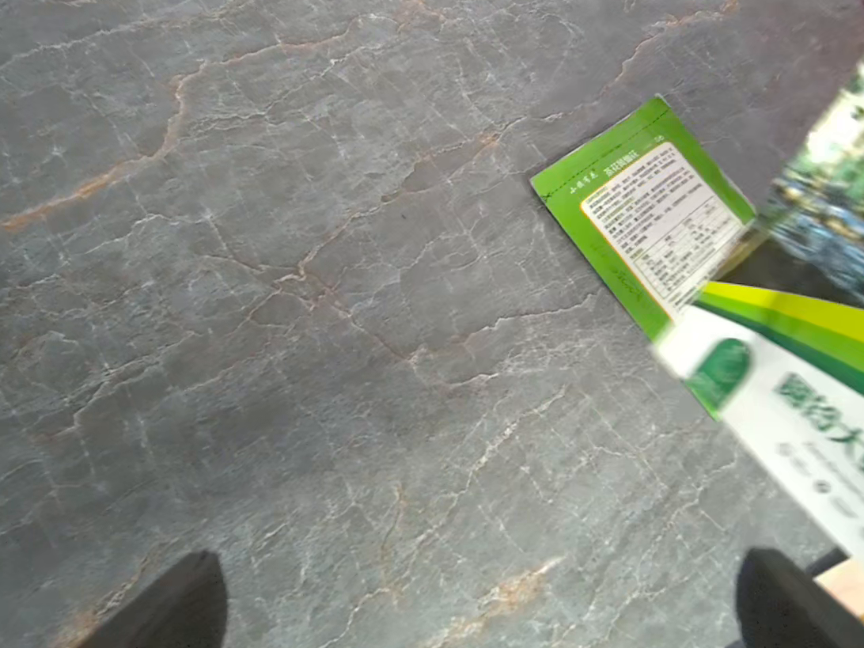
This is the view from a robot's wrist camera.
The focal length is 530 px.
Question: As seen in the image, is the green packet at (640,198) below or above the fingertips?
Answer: Above

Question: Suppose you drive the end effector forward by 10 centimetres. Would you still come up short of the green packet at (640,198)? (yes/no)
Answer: Yes

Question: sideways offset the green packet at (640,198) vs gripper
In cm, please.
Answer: Right: 9.5 centimetres

